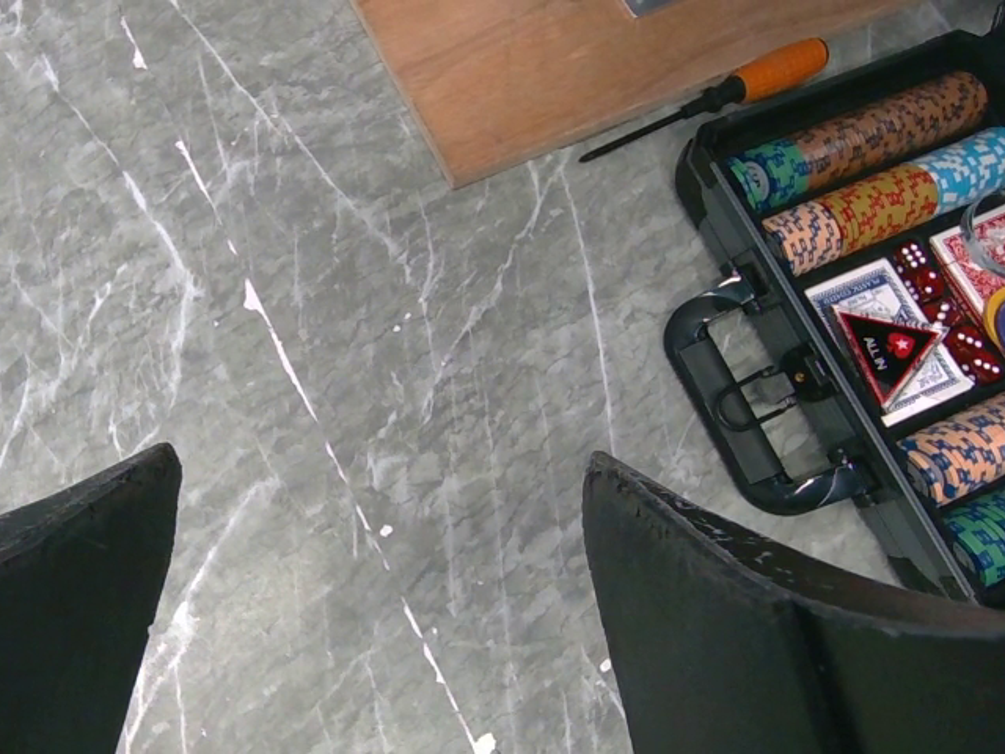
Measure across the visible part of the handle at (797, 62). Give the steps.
Actual size: about 6.2 cm
Edges: (745, 85), (827, 50)
Size in the image = sqrt((827 - 745)^2 + (85 - 50)^2) = 89 px
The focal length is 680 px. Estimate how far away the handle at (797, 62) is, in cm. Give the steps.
Distance = focal length * actual size / size in the image = 680 * 6.2 / 89 = 47.4 cm
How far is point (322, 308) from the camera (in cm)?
42.2
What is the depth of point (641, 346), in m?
0.423
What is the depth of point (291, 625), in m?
0.373
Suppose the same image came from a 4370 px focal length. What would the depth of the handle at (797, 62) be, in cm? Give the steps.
Distance = focal length * actual size / size in the image = 4370 * 6.2 / 89 = 304.4 cm
